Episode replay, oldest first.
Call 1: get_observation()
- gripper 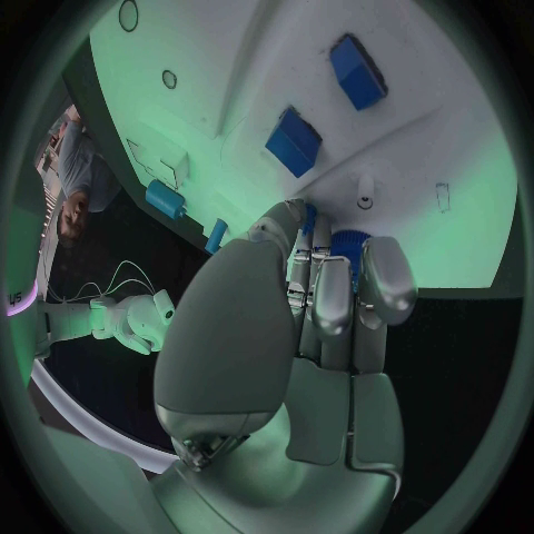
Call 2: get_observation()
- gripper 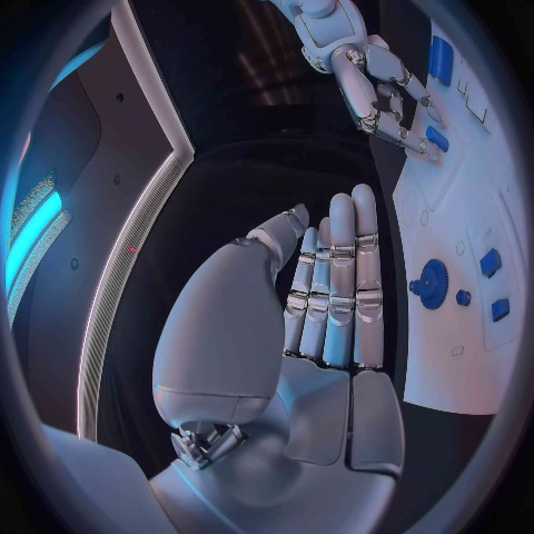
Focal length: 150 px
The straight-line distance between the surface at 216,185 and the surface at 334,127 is 887 mm.
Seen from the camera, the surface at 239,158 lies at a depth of 1027 mm.
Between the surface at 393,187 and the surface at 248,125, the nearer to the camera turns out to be the surface at 393,187.
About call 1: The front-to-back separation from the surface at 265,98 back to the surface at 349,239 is 59 mm.
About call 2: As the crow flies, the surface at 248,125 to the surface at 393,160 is 1165 mm.
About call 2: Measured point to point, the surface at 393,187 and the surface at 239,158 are 1025 mm apart.
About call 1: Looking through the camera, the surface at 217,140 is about 97 mm away.
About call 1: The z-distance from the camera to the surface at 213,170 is 130 mm.
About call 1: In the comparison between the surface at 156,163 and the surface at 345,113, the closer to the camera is the surface at 345,113.
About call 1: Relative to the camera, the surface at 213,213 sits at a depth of 188 mm.
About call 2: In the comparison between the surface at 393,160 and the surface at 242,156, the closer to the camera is the surface at 393,160.
